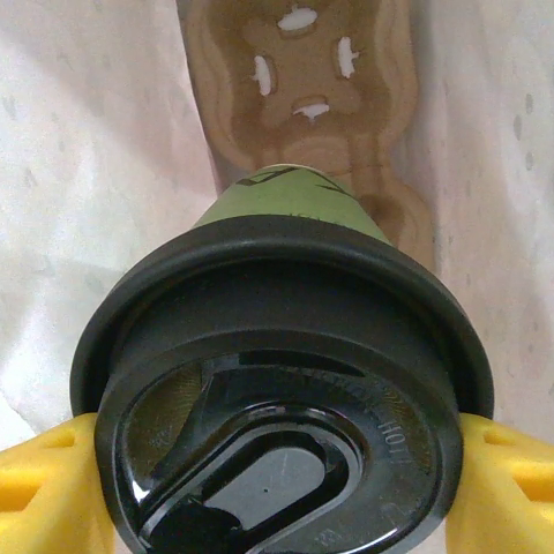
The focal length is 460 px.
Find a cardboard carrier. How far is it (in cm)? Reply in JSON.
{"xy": [300, 70], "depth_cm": 24.5}
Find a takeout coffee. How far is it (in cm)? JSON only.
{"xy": [285, 346], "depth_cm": 6.8}
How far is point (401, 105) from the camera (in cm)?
22.6
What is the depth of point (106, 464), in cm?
8.1
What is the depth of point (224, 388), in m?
0.077
